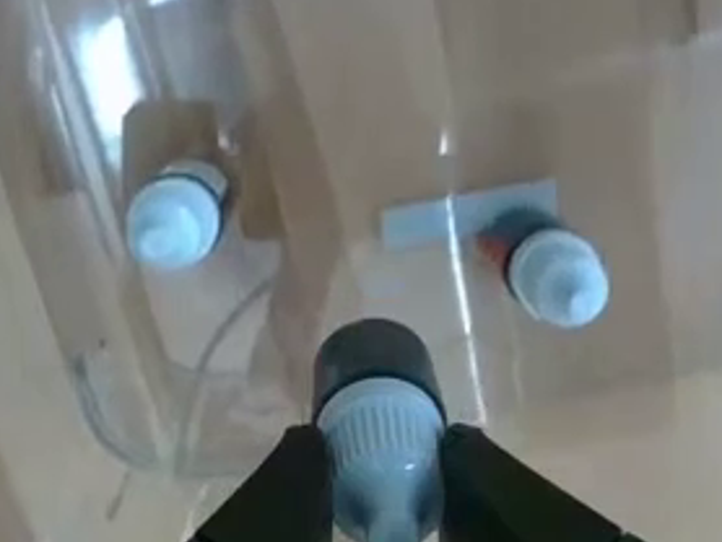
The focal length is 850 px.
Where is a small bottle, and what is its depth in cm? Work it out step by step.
Pixel: (175, 213)
Edge pixels: (128, 215), (222, 215)
Size in pixels = 222 - 128 = 94 px
Real size ~ 1.9 cm
Depth = focal length * real size / size in pixels = 850 * 1.9 / 94 = 17.2 cm
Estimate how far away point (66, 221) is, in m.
0.203
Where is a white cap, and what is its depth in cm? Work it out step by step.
Pixel: (557, 271)
Edge pixels: (529, 310), (593, 246)
Size in pixels = sqrt((593 - 529)**2 + (310 - 246)**2) = 91 px
Real size ~ 1.8 cm
Depth = focal length * real size / size in pixels = 850 * 1.8 / 91 = 16.8 cm
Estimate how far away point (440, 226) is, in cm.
20.3
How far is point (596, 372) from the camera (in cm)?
21.6
